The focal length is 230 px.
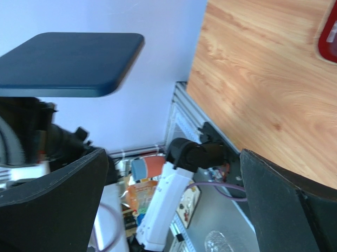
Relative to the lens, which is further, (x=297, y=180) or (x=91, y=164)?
(x=91, y=164)

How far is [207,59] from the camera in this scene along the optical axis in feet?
2.02

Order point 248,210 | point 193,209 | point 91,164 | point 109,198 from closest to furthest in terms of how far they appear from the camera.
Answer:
point 91,164 → point 109,198 → point 248,210 → point 193,209

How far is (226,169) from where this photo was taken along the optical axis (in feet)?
1.91

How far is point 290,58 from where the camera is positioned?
0.39 m

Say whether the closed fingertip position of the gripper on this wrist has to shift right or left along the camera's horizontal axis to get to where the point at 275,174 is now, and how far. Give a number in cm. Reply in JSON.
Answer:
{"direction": "right", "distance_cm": 4.2}

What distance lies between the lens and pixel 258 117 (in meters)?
0.48

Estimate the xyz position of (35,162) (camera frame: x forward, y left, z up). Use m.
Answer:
(0.318, 0.186, -0.051)

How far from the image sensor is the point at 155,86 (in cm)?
76.9

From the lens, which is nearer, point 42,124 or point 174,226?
point 42,124

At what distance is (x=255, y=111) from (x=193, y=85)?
0.851 ft

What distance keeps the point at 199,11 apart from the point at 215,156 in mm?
428

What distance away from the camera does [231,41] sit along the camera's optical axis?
52.2 centimetres

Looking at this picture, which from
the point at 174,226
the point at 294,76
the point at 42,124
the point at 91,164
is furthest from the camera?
the point at 174,226

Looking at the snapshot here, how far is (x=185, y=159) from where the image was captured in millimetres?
509

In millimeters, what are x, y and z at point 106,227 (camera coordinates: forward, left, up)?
(450, 122, -202)

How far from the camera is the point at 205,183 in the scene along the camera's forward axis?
0.63m

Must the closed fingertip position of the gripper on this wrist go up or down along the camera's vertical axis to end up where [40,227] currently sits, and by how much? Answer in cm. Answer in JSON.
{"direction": "down", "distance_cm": 1.7}

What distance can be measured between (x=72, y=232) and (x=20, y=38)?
58.9 cm

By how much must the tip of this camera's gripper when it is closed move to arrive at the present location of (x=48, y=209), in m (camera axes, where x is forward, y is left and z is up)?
(-0.070, 0.045, -0.013)

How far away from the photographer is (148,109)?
0.82 m

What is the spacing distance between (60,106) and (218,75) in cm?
46.5

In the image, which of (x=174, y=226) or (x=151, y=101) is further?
(x=174, y=226)

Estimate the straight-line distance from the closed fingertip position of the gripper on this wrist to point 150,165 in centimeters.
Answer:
73.7

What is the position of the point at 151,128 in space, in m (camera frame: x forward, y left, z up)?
(0.882, 0.064, -0.007)

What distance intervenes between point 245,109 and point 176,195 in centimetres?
25.2
